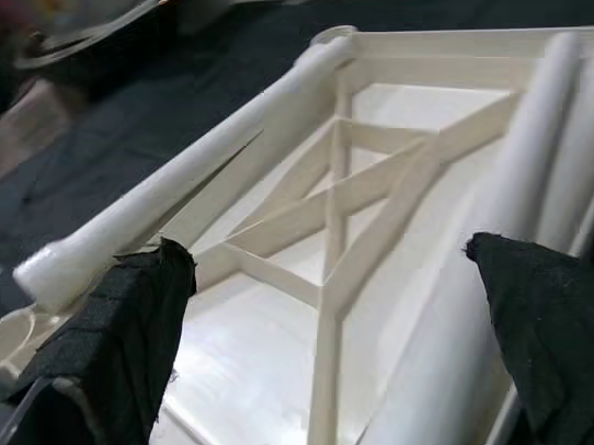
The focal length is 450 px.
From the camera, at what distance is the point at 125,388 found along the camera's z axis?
2.72 inches

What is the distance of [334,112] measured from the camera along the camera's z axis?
43.5cm

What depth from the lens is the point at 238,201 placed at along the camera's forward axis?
39.8cm

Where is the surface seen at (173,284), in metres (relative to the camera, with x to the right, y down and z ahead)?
(-0.025, 0.013, 0.091)

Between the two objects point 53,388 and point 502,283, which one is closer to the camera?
point 53,388

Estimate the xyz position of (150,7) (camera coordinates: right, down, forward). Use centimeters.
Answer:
(-26.1, -38.3, 78.2)

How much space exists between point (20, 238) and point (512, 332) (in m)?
0.640

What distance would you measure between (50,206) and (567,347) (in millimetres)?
662

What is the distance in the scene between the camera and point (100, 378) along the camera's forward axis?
0.063 meters

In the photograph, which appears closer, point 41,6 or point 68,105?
point 41,6

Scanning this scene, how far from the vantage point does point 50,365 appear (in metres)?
0.062

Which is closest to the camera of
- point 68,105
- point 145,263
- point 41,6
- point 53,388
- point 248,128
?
point 53,388

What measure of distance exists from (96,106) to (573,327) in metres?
0.965

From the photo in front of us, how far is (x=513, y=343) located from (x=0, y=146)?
1132mm

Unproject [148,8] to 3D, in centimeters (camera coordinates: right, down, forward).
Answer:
(-26.4, -38.1, 78.1)

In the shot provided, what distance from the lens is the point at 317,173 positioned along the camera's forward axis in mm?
370

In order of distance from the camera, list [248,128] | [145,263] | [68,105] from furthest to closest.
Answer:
[68,105] → [248,128] → [145,263]

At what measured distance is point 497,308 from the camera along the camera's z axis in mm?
93

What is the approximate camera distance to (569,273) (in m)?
0.074

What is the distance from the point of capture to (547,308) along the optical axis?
0.246 ft

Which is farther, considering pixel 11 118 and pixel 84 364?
pixel 11 118
